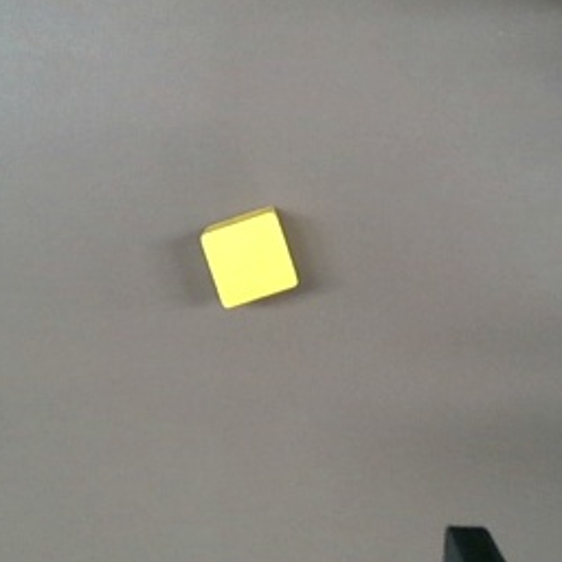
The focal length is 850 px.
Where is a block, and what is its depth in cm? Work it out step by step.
Position in the image: (251, 257)
Endpoints: (236, 217), (263, 298)
Size in pixels = √((263 - 236)² + (298 - 217)²) = 85 px
True size ≈ 5.3 cm
Depth = focal length × true size / size in pixels = 850 × 5.3 / 85 = 53.0 cm
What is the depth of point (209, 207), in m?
0.57
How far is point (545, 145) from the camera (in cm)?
56.3
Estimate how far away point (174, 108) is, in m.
0.57
